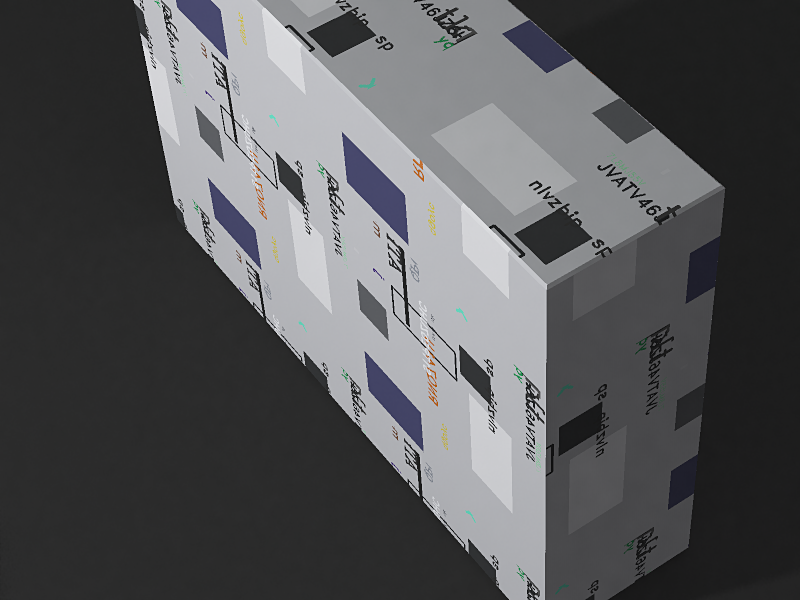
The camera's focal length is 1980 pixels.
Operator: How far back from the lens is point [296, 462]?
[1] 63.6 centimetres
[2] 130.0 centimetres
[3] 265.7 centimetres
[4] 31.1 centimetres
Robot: 1
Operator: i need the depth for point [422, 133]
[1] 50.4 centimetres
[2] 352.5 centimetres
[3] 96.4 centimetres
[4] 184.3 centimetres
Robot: 1
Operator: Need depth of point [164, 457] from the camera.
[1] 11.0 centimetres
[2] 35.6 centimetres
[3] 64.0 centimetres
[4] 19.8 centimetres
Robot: 3
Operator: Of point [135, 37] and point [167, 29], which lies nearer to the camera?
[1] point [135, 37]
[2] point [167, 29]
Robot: 2
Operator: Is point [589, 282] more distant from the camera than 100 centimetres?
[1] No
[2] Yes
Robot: 1
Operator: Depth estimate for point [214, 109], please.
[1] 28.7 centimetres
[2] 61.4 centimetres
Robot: 2
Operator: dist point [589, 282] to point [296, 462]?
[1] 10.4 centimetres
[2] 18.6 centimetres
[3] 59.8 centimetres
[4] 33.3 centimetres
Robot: 2
